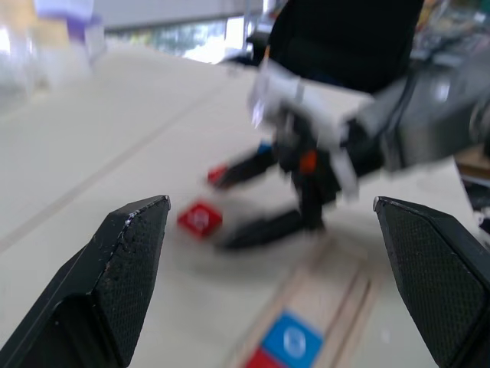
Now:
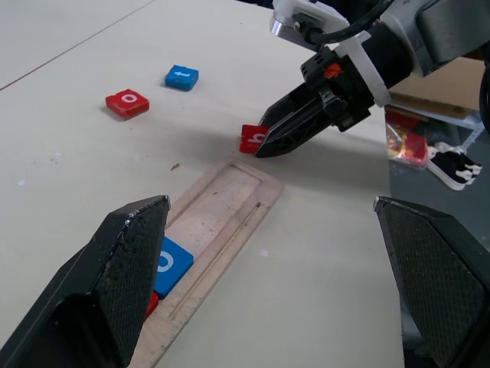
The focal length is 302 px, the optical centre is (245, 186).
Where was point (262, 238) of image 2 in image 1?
[380, 321]
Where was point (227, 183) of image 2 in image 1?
[333, 261]
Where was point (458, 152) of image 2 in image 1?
out of view
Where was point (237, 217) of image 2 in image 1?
[353, 297]
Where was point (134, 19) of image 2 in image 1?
[214, 99]
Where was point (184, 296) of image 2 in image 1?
out of view
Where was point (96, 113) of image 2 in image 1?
[198, 186]
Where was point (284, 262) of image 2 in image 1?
[409, 349]
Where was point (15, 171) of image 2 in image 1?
hidden
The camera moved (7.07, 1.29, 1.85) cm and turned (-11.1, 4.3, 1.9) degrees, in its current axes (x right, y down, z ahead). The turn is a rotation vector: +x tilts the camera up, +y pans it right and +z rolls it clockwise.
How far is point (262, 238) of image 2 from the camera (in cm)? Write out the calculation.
Match in image 1: (380, 321)
Lens distortion: small
Corrected for the turn = (380, 321) rotated by (11.1, -4.3, -1.9) degrees = (349, 249)
Parallax in x = 349 - 262 = 87 px
Pixels from centre = 349 - 245 = 104 px
Depth = (focal length * move right - pixels from centre * move ahead) / parallax = (302 * 7.07 - 104 * 1.85) / 87 = (2135.14 - 192.4) / 87 = 1942.74 / 87 = 22.3 cm
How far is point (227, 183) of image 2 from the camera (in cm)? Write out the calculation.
Match in image 1: (333, 261)
Lens distortion: small
Corrected for the turn = (333, 261) rotated by (11.1, -4.3, -1.9) degrees = (308, 198)
Parallax in x = 308 - 227 = 81 px
Pixels from centre = 308 - 245 = 63 px
Depth = (focal length * move right - pixels from centre * move ahead) / parallax = (302 * 7.07 - 63 * 1.85) / 81 = (2135.14 - 116.55) / 81 = 2018.59 / 81 = 24.9 cm
